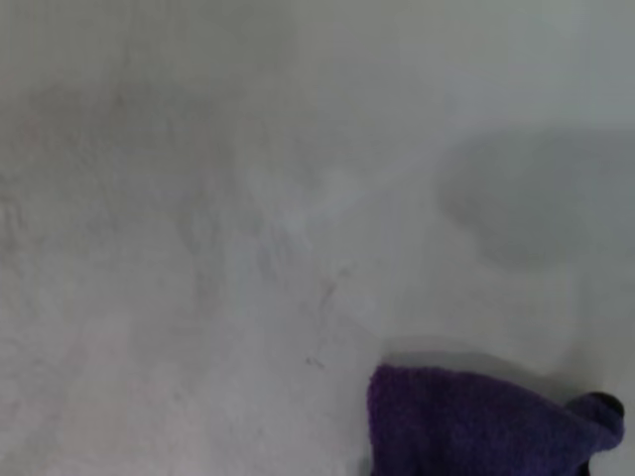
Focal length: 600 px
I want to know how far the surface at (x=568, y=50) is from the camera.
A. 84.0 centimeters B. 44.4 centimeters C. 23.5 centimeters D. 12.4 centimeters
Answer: C.
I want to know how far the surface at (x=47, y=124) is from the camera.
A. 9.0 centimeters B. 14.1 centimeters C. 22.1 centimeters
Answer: C.
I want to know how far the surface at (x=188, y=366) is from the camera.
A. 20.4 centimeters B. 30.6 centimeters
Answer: A.
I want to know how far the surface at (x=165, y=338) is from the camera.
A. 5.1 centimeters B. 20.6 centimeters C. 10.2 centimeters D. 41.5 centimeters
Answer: B.
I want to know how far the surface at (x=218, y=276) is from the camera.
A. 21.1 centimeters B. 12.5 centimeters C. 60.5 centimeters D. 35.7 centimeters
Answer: A.
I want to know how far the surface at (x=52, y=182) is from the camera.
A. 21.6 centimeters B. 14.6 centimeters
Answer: A.
